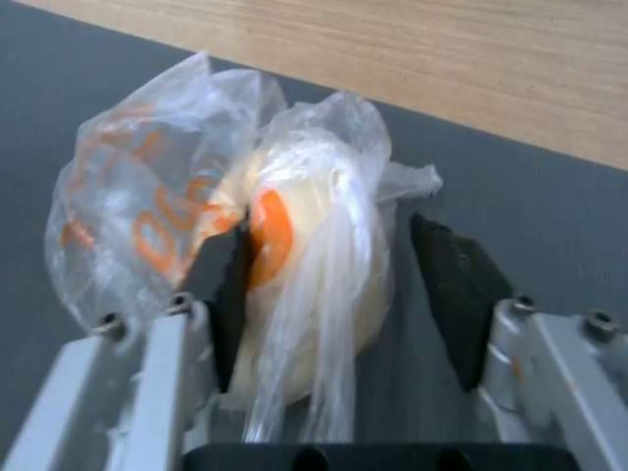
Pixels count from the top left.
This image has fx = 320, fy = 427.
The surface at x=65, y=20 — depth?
Roughly 22.1 centimetres from the viewpoint.

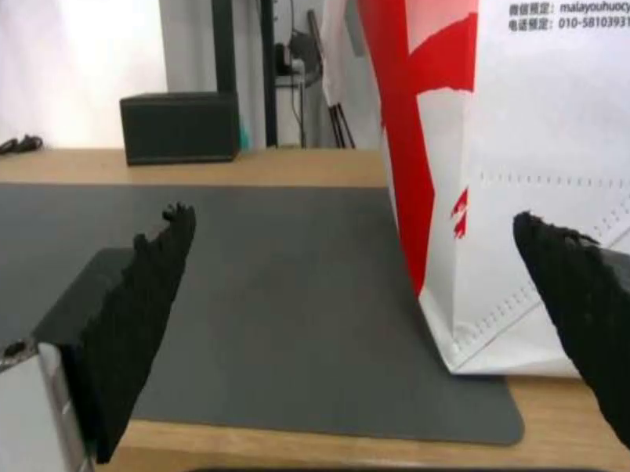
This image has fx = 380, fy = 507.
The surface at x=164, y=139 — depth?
Roughly 71.8 centimetres from the viewpoint.

